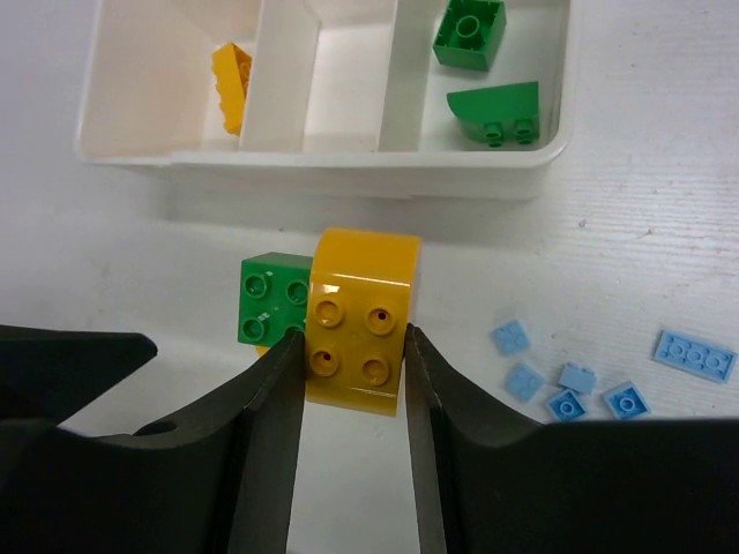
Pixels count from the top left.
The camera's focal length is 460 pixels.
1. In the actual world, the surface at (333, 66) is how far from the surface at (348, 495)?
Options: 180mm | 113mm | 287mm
287mm
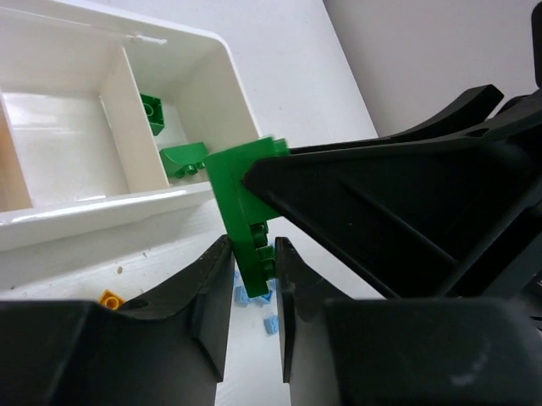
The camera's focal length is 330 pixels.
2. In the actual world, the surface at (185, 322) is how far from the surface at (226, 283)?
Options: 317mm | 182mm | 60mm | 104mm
60mm
